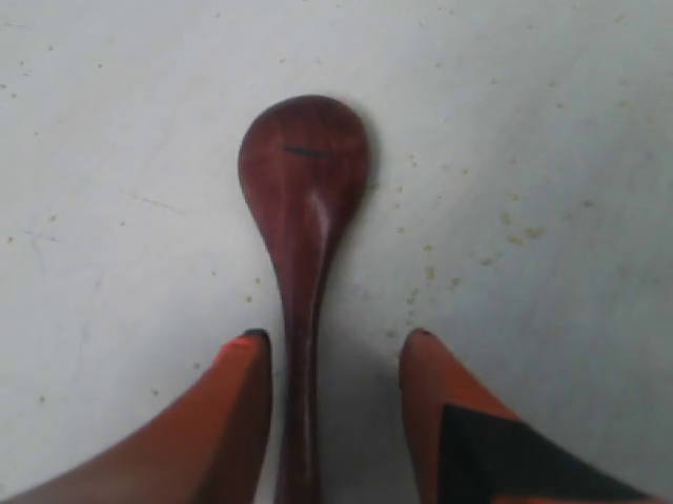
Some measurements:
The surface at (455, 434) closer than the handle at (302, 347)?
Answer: Yes.
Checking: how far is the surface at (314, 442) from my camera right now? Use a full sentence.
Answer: The distance from the camera to the surface at (314, 442) is 4.8 inches.
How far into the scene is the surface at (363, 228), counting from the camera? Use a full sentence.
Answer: The surface at (363, 228) has a depth from the camera of 5.9 inches.
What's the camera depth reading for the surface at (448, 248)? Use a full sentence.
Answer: Seen from the camera, the surface at (448, 248) lies at a depth of 5.8 inches.
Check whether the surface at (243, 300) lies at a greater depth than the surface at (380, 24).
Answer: No.
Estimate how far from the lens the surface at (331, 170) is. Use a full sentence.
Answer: The surface at (331, 170) sits 5.6 inches from the camera.
